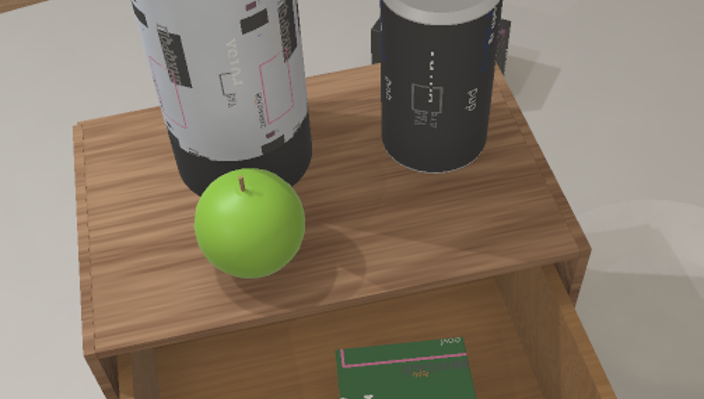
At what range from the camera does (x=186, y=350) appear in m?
0.623

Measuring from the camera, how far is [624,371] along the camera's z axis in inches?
29.58

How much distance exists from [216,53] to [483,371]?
29.2 centimetres

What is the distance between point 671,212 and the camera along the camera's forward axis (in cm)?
84.2

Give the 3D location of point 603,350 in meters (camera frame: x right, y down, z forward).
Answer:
(0.214, 0.129, 0.766)

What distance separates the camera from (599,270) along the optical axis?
81.9 centimetres

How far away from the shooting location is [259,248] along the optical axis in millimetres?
470

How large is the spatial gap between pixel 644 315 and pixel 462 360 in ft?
0.913

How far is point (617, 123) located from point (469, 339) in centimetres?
41.6

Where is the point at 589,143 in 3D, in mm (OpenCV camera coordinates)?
(243, -57, 929)

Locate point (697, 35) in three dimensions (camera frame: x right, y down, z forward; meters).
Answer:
(0.387, -0.183, 1.029)

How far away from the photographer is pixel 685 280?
2.657 ft

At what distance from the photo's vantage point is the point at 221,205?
18.56 inches

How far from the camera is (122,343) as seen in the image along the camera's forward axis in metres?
0.481

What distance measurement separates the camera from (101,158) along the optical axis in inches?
22.59
